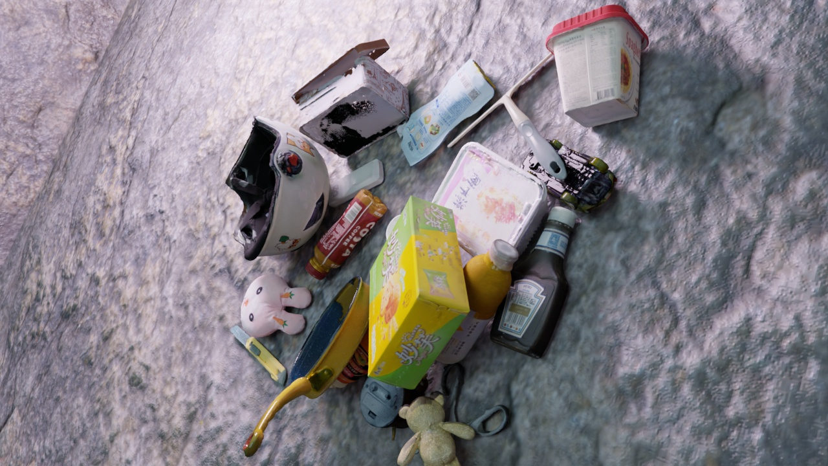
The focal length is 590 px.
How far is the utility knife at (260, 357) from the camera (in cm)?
110.8
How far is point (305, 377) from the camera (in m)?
0.792
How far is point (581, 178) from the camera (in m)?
0.782
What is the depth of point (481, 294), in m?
0.742
